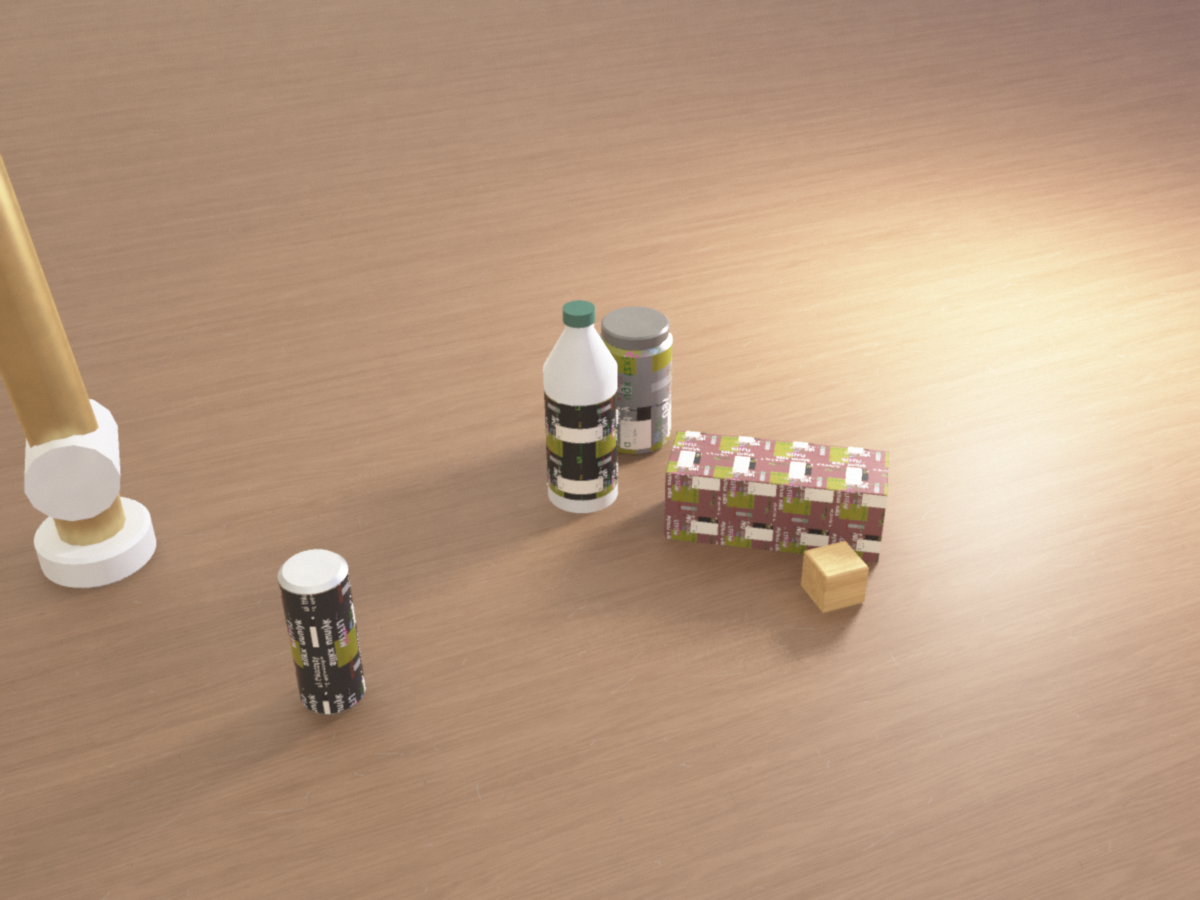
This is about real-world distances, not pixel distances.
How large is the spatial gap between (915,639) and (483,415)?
54.0 cm

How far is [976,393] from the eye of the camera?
1.468 metres

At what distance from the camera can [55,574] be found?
3.927ft

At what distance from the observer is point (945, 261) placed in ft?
5.721

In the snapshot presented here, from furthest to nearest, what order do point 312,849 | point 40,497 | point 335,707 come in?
point 40,497
point 335,707
point 312,849

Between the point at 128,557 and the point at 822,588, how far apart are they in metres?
0.626

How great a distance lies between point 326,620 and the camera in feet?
3.315

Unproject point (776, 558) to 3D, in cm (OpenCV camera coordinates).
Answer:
(16.4, 10.1, 123.0)

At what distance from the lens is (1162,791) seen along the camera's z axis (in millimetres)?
993

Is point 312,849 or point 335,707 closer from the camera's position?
point 312,849

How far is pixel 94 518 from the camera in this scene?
3.897 ft

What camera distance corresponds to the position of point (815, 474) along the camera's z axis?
120.7 cm

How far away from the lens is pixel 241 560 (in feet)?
4.053

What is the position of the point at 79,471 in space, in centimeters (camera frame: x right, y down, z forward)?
(-45.0, 1.9, 114.4)

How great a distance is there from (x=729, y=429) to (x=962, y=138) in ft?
3.126

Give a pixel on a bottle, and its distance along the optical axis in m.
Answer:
(581, 415), 1.228 m

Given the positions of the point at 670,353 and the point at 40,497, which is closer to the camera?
the point at 40,497

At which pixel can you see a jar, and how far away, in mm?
[640, 376], 1314 mm

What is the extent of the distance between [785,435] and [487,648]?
439mm
